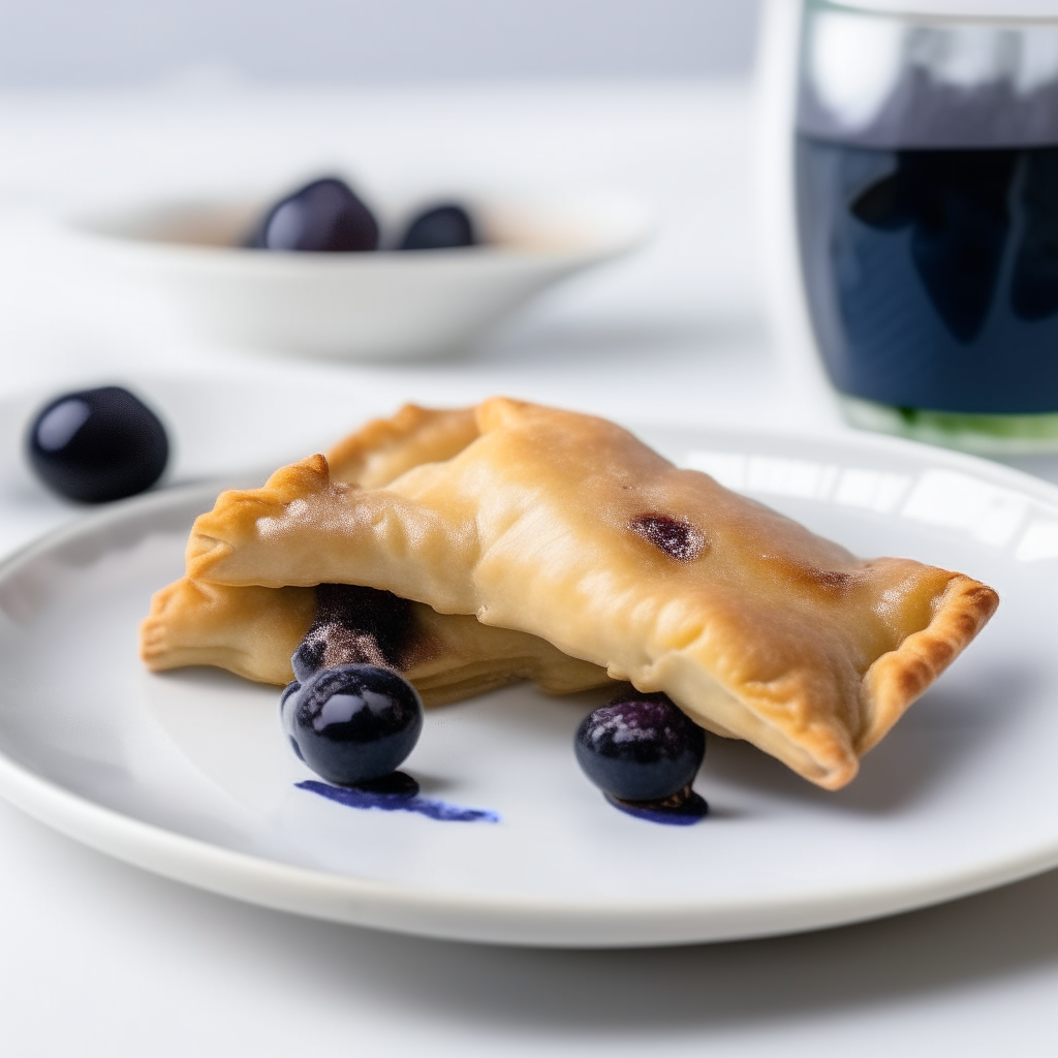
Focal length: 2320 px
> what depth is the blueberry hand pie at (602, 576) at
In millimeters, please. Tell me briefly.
Roughly 281 mm from the viewpoint.
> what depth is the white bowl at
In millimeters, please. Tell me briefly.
Roughly 448 mm from the viewpoint.
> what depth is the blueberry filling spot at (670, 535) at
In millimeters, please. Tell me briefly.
Roughly 288 mm from the viewpoint.
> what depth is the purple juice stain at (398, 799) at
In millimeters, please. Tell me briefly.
Roughly 266 mm from the viewpoint.
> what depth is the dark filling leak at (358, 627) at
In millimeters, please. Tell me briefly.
Roughly 293 mm from the viewpoint.
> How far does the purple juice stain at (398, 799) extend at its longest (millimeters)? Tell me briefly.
Around 24 mm long.
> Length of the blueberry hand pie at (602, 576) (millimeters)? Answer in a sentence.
I'd put the blueberry hand pie at (602, 576) at 93 mm.
